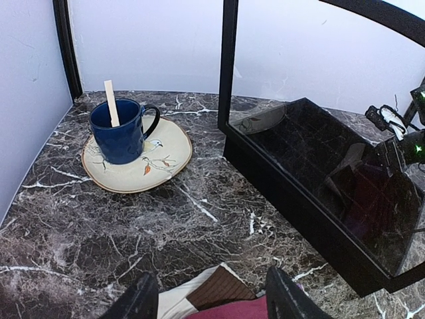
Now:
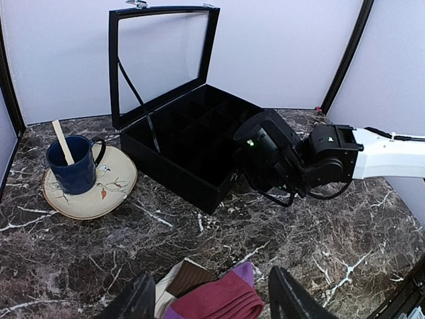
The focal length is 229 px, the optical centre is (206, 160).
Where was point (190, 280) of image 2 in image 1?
[220, 292]
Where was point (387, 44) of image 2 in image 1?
out of view
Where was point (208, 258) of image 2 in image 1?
[250, 269]
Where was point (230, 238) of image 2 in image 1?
[284, 250]
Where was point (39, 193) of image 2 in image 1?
[77, 157]
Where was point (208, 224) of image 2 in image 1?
[261, 228]
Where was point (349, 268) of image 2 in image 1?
[409, 314]
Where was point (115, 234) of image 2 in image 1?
[146, 217]
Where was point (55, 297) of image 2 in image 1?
[58, 270]
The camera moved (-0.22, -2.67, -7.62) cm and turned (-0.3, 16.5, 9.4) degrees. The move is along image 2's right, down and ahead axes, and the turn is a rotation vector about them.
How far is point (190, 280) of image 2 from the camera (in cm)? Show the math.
Same point in image 1: (220, 292)
Lens distortion: too large to triangulate
Depth by eye: about 31.2 cm
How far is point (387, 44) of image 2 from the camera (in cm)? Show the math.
Same point in image 1: out of view, so can't triangulate
Depth by eye: about 59.0 cm
